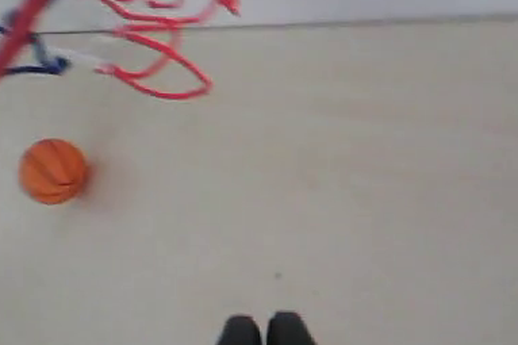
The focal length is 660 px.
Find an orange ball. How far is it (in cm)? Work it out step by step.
Location: (52, 172)
Opposite edges: (19, 171), (87, 171)
Apparent size = 87 − 19 = 68 px
Actual size ≈ 6.3 cm
Depth = focal length × actual size ÷ apparent size = 660 × 6.3 ÷ 68 = 61.1 cm
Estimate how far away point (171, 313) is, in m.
0.46
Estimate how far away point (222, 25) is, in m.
0.51
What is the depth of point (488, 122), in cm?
32.1
